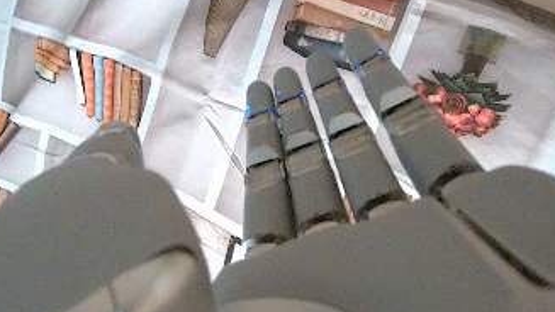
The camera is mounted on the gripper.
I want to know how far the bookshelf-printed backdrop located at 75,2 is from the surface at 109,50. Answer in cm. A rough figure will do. 10 cm
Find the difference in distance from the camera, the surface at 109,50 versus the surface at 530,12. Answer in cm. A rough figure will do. 19 cm
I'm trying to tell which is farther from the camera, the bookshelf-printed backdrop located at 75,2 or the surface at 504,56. the bookshelf-printed backdrop located at 75,2
